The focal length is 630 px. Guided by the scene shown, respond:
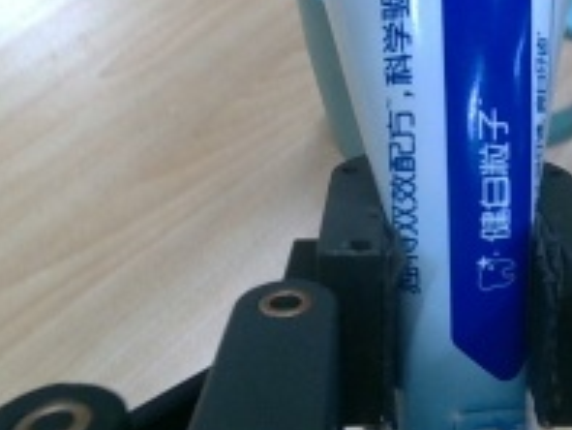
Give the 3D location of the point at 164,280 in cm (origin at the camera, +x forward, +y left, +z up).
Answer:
(25.5, 4.5, -2.5)

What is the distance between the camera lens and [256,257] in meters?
0.255

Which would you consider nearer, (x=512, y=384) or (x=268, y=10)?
(x=512, y=384)

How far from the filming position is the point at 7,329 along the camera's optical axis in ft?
0.837

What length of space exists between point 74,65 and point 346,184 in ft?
0.790

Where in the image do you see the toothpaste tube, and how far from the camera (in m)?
[474, 88], 0.078 m

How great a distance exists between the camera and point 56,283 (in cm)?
26.1

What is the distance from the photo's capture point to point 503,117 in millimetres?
78

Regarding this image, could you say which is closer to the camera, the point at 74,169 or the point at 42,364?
the point at 42,364

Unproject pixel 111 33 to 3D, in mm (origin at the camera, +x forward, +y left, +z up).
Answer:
(314, 79, 85)

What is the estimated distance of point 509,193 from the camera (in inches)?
3.17

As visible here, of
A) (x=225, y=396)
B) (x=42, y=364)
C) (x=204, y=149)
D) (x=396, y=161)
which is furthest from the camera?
(x=204, y=149)

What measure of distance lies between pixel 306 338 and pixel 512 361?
0.033m

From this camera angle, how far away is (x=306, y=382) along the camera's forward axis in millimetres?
63

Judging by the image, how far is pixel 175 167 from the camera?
0.278m

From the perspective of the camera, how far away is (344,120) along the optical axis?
0.769 ft

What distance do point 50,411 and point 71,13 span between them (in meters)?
0.291

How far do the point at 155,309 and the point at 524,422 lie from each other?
0.185 m
